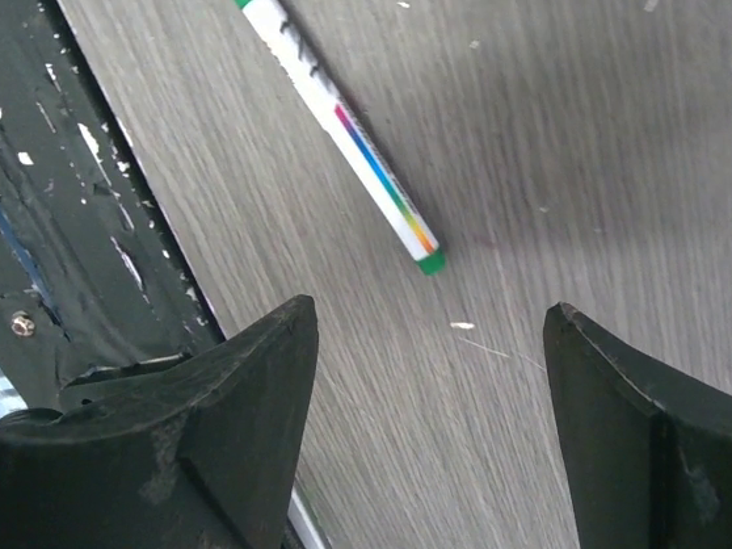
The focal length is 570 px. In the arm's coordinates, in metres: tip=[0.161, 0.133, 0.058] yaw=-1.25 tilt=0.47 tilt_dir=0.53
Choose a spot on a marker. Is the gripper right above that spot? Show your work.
Marker: pixel (306, 74)
Where the gripper would land: (444, 246)
Error right in the image ≈ -0.041 m
Error up in the image ≈ 0.056 m
Image right, in the arm's axes = (cos(yaw), sin(yaw)) = (cos(-1.25), sin(-1.25)) = (0.315, -0.949)
Image up, in the arm's axes = (-sin(yaw), cos(yaw)) = (0.949, 0.315)
Move = error right * image right + error up * image up = -0.041 * (0.315, -0.949) + 0.056 * (0.949, 0.315) = (0.040, 0.057) m
Goal = tip + move = (0.161, 0.133) + (0.040, 0.057) = (0.201, 0.190) m
Distance to move = sqrt(0.040^2 + 0.057^2) = 0.070 m
Lined up (within 0.02 m)? 0.070 >= 0.02, so no
